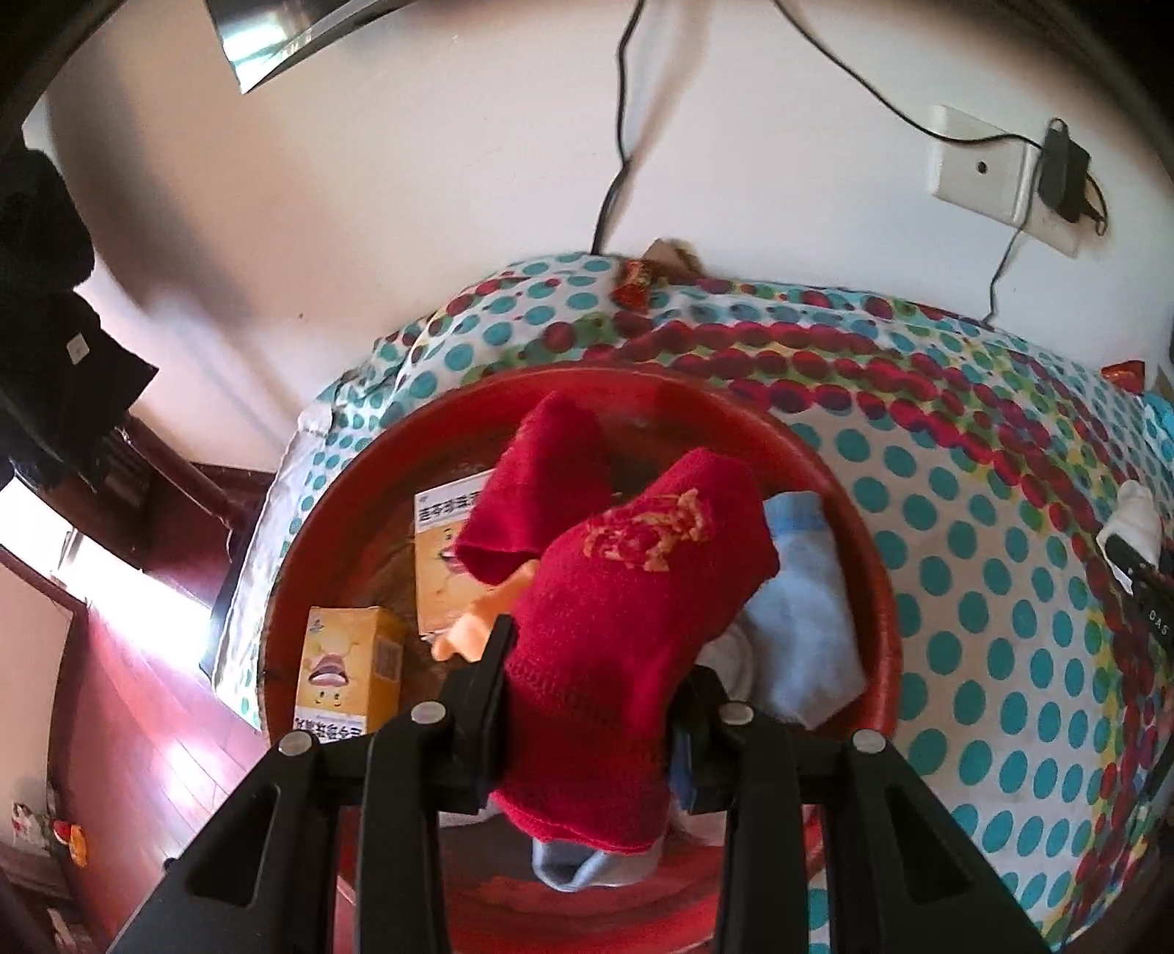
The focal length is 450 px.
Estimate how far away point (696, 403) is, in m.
0.241
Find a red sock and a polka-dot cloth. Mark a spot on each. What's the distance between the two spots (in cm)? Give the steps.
Red sock: at (629, 594), depth ≈ 8.6 cm
Polka-dot cloth: at (963, 442), depth ≈ 22.3 cm
Gap across the image ≈ 26.1 cm
Depth gap = 22.3 - 8.6 = 13.7 cm
Distance = sqrt(gap across the image^2 + depth gap^2) = sqrt(26.1^2 + 13.7^2) = 29.5 cm
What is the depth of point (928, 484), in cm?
21.5
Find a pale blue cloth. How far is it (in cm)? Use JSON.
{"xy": [800, 630], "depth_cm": 15.7}
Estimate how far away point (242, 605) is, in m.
0.447
